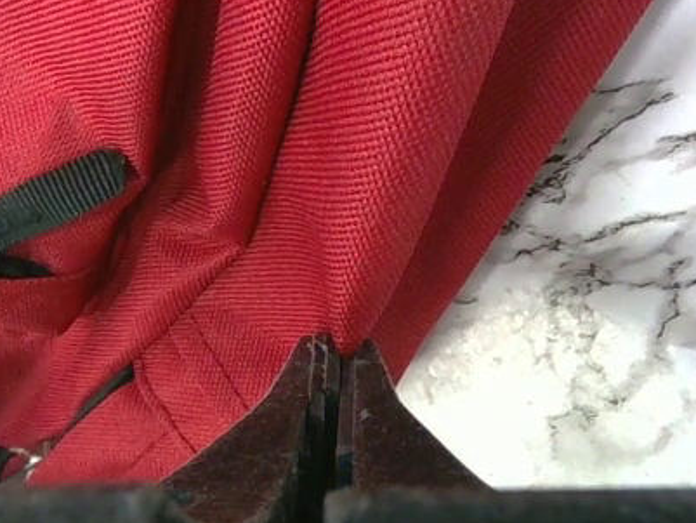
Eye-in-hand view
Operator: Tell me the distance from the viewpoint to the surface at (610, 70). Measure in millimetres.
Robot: Its depth is about 141 mm.
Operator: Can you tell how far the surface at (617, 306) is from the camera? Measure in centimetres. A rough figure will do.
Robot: Close to 15 cm.
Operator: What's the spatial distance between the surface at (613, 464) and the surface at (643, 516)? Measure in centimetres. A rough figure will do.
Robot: Best guess: 15 cm.
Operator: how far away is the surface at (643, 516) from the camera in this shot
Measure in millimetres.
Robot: 32 mm.
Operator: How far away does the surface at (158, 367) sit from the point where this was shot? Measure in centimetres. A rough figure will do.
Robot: Roughly 18 cm from the viewpoint.
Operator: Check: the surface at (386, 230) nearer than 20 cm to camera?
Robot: Yes.
